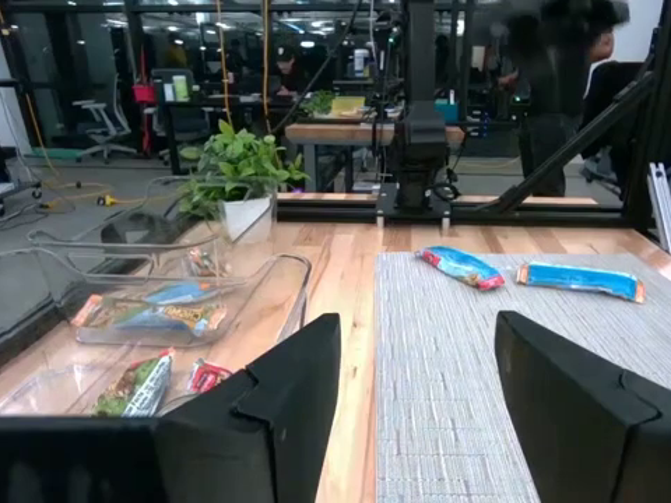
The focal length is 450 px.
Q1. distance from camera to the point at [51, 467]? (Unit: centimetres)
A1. about 3.8 cm

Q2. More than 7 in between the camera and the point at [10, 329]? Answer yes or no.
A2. yes

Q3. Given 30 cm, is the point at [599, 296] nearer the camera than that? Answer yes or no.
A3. no

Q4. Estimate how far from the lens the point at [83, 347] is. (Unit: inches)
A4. about 17.2 in

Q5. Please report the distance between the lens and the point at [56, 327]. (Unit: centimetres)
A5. about 47.3 cm

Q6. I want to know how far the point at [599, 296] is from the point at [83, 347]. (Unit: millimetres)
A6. about 531 mm

